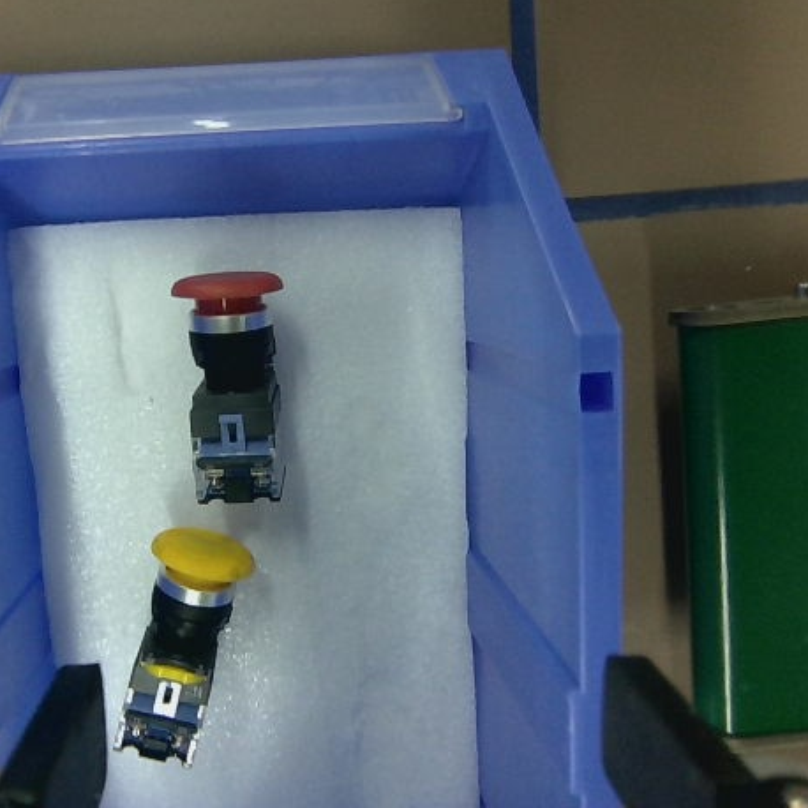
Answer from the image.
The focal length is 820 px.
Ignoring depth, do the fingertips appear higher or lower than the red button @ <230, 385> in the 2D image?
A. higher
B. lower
B

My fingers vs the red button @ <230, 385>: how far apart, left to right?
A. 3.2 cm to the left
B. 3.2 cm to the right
A

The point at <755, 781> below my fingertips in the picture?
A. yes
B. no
A

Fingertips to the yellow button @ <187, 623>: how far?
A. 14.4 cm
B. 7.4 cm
A

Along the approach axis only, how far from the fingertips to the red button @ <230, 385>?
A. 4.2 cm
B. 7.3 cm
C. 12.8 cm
C

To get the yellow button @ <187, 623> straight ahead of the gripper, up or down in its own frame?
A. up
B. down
B

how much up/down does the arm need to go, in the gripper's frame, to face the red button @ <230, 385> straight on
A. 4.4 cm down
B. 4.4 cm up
B

